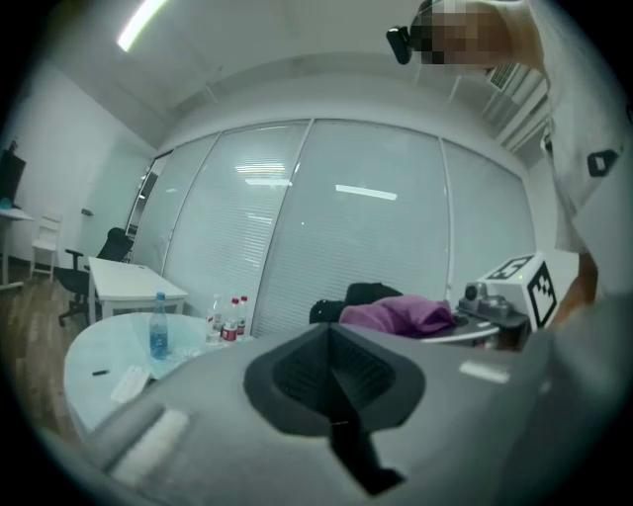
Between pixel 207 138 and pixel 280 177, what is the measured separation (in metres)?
1.477

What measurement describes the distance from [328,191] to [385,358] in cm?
100.0

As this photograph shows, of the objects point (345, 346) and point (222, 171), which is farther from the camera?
point (222, 171)

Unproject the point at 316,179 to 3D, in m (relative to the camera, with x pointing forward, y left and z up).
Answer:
(0.981, 0.044, 0.506)

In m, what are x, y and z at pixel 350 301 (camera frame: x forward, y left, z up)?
(0.604, -0.119, -0.212)

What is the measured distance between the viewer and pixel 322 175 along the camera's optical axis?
97.9cm

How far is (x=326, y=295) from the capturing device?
83.5 cm

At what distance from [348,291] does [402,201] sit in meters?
0.689

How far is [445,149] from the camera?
2.949 ft

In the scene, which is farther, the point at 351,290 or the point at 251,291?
the point at 251,291

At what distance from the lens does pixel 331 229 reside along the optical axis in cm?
90.0

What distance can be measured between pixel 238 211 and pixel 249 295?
61.9cm

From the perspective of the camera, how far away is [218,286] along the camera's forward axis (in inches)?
36.74

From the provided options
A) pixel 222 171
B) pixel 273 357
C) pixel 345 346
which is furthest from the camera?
pixel 222 171

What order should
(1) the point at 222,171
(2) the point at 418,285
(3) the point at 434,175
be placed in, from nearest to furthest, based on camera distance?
(2) the point at 418,285 → (3) the point at 434,175 → (1) the point at 222,171

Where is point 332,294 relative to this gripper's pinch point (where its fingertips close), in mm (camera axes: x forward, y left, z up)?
(723, -52, -190)

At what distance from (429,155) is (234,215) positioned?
5.228 ft

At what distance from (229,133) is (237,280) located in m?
1.643

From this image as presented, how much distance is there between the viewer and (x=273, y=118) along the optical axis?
1168mm

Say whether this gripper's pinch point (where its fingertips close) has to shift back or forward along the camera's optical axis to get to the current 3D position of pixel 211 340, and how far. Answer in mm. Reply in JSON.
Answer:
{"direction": "forward", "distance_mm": 408}

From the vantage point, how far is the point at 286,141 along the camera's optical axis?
1098mm

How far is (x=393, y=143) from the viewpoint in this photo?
0.963 metres

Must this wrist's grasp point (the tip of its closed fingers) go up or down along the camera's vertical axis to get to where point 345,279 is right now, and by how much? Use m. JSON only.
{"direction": "down", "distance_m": 0.105}

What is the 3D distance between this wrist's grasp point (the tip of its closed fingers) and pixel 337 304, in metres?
0.543

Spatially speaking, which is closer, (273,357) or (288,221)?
(273,357)

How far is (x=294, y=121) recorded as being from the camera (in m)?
1.139

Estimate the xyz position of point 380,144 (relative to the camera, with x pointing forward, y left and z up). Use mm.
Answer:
(974, -451, 836)
